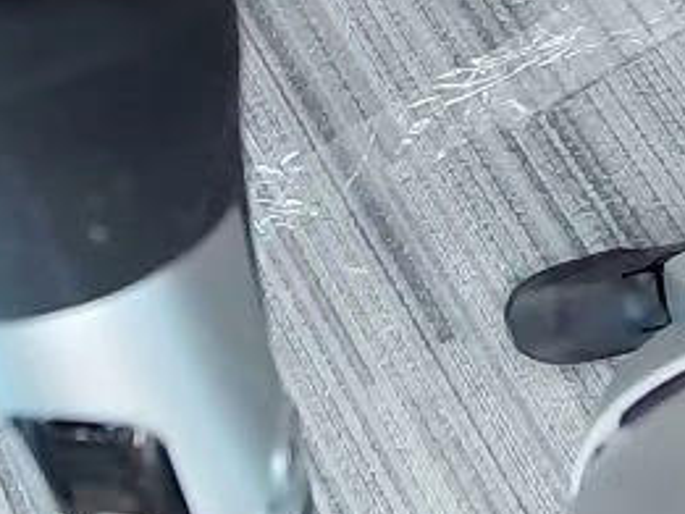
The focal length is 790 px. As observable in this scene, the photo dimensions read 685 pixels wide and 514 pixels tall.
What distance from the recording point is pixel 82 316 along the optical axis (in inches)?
2.52

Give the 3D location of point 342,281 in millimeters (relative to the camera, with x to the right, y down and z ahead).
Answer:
(-2, 18, 620)

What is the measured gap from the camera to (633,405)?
0.757ft

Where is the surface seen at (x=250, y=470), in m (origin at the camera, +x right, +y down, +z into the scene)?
(-0.010, 0.021, 0.084)

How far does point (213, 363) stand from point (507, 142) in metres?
0.543

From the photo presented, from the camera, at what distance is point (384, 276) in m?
0.614

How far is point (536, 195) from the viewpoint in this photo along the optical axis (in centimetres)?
59.0

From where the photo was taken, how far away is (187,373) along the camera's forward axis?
0.237 feet

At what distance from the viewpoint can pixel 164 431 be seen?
75mm

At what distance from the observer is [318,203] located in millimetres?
621

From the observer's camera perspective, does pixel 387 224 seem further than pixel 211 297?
Yes

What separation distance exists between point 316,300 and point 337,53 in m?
0.193

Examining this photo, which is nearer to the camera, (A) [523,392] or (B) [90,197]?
(B) [90,197]

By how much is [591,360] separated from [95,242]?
21.69 inches

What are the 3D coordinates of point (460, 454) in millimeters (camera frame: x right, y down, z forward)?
(82, 139, 609)

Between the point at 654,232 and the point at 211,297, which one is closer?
the point at 211,297

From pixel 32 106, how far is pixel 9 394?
0.031 m

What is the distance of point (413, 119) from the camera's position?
60.4 centimetres

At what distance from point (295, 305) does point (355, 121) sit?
5.92 inches

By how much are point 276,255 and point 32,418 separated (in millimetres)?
558

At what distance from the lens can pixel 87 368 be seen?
6.8cm
